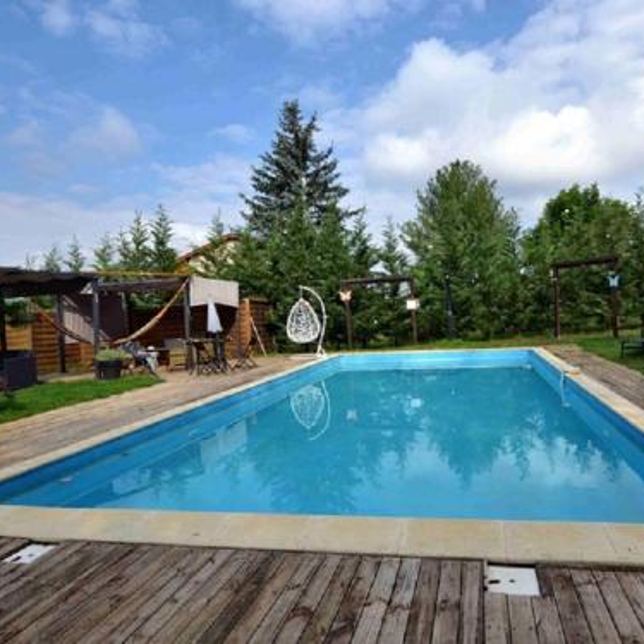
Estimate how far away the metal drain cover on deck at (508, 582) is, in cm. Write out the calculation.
Edges: (484, 578), (538, 582)
True span ≈ 20.2 cm
Apparent span = √((538 − 484)² + (582 − 578)²) = 54 px
Focal length ≈ 510 px
Distance from the camera = focal length × true span ÷ apparent span = 510 × 20.2 ÷ 54 = 190.8 cm
